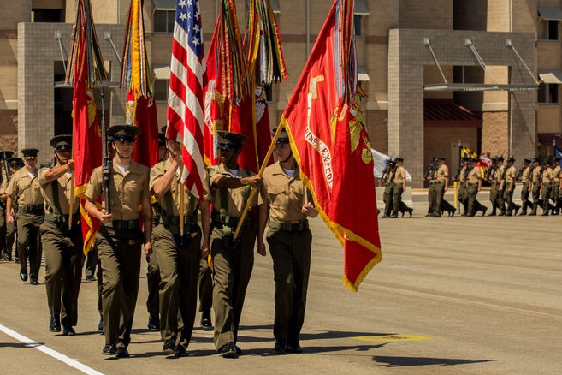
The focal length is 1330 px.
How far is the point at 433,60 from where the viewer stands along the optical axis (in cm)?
6628

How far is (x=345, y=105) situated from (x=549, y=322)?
152 inches

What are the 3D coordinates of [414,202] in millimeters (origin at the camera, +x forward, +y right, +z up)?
(56009, 5592, -629)

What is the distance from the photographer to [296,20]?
64.9 m

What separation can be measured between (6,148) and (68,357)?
52.0m

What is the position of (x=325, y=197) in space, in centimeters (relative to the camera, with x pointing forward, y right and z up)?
(1222, 41, -9)

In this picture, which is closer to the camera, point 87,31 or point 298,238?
point 298,238

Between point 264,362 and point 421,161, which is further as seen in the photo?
point 421,161

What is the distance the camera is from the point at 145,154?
49.2 ft

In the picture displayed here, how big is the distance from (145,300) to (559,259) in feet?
30.4

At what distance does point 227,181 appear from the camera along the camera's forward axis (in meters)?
12.0

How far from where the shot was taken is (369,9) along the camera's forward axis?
66.4m

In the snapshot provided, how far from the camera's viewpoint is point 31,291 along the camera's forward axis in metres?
18.3

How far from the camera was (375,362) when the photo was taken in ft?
37.9

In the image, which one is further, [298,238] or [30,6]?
[30,6]

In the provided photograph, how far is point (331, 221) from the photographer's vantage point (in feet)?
39.8

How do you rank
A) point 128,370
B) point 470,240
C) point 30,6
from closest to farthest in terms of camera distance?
point 128,370 < point 470,240 < point 30,6

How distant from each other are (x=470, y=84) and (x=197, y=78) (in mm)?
53179

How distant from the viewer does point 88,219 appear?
13.4 m

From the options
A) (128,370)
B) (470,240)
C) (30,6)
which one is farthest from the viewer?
(30,6)

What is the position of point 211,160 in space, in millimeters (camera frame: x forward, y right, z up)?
(13561, -705, 274)

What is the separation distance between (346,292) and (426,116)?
51593 mm

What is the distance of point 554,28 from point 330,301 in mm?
56969
